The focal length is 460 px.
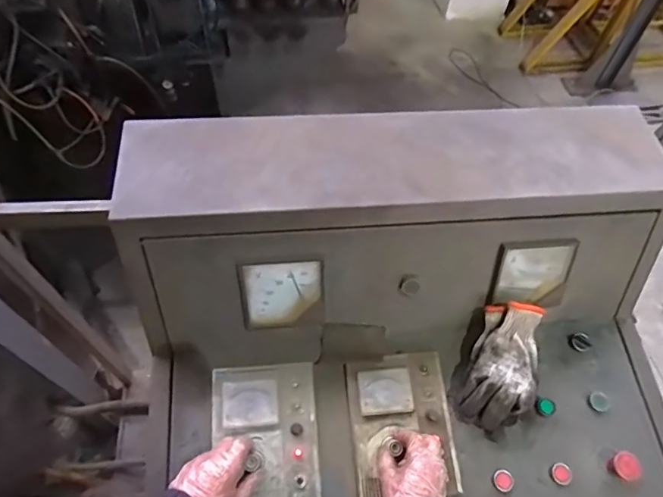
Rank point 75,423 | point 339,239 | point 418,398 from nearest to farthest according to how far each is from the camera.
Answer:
point 339,239, point 418,398, point 75,423

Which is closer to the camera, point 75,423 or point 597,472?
point 597,472

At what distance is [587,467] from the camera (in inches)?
26.87

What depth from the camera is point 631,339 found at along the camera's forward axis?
79.4 cm

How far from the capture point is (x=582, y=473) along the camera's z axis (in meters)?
0.682

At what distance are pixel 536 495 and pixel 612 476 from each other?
127 mm

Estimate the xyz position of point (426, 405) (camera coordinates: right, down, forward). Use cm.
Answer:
(14.3, 23.8, 67.6)

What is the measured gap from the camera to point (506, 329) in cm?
68.7

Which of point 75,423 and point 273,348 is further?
point 75,423

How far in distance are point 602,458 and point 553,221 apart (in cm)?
37.8

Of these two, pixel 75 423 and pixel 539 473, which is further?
pixel 75 423

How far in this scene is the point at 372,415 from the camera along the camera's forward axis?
657 mm

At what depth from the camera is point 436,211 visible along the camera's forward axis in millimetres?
628

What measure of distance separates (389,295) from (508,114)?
0.328 metres

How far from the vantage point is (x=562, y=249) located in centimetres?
68.9

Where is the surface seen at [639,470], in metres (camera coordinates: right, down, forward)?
(0.465, 0.337, 0.661)

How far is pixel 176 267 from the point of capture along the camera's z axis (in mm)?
608

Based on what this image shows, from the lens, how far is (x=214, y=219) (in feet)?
1.843

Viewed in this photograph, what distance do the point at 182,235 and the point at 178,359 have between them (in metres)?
0.216

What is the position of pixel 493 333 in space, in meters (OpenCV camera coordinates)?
(0.249, 0.132, 0.693)

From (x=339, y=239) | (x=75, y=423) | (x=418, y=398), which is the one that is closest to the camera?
(x=339, y=239)

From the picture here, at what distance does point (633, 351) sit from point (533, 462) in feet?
0.954

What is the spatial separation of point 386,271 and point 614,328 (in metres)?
0.450
